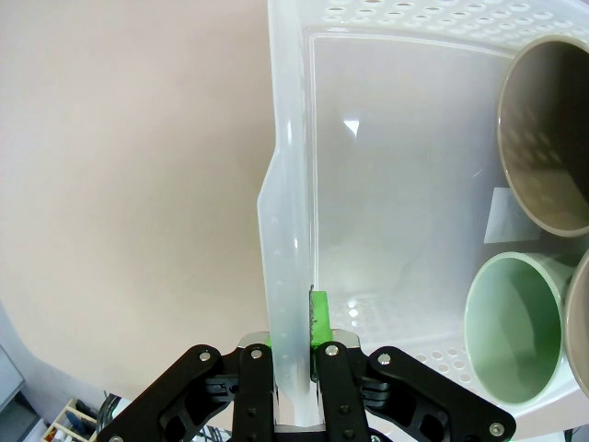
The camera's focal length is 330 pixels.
**Tell which is farther away: pixel <222, 327> or pixel <267, 59>. Use a full sentence.**
As for pixel <222, 327> and pixel <267, 59>, the farther away is pixel <222, 327>.

**What depth does the camera see pixel <197, 110> at? Use a full sentence.**
Pixel <197, 110> appears at a camera distance of 0.214 metres.

**Give the depth of pixel <63, 403> relative to the camera. Use a full sentence.**
Pixel <63, 403> lies at roughly 2.583 metres from the camera.

**Tell me the distance between the camera and pixel <387, 278>. Use a full sentence.**
The camera is separated from pixel <387, 278> by 0.231 metres.

